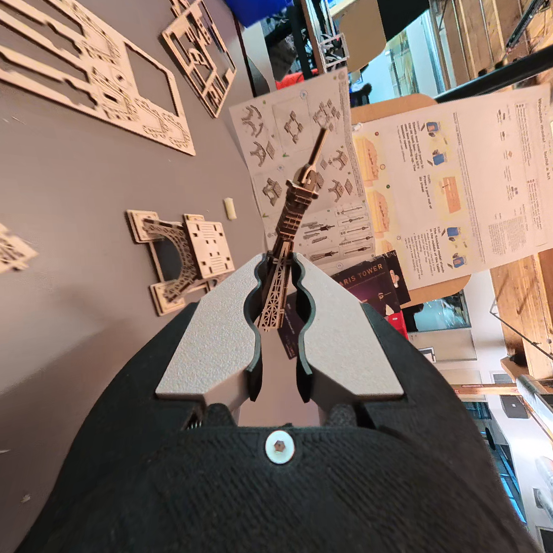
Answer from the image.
Which one is more distant from the lens: the point at (26, 48) or the wooden tower spire at (295, 206)?
point at (26, 48)
the depth at the point at (465, 217)? (in inches) Roughly is fine. Number only.
16
Estimate the camera's range to the point at (36, 494). (in inches) Roughly is fine. Number only.
5
What's the depth to the point at (436, 161)? (in inches) Roughly is fine. Number only.
16
When you look at this photo, can you tell me which of the two, the point at (346, 543) or the point at (224, 72), is positioned farther away from the camera that took it?
point at (224, 72)
Depth reading at the point at (66, 68)? (in inches) Roughly is fine. Number only.
7
